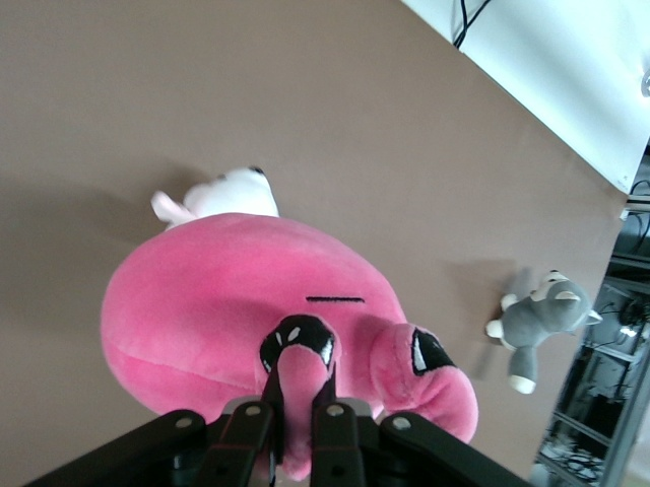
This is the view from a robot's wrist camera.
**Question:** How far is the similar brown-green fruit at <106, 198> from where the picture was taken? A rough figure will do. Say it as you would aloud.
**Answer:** no similar brown-green fruit in view

**Question:** Is it more than 40 centimetres from the camera to the pink toy at <218, 305>? True or false?
**Answer:** false

**Question:** What is the distance between the camera and pixel <249, 240>? A rough figure will do. Say it as you would aloud.
**Answer:** nineteen centimetres

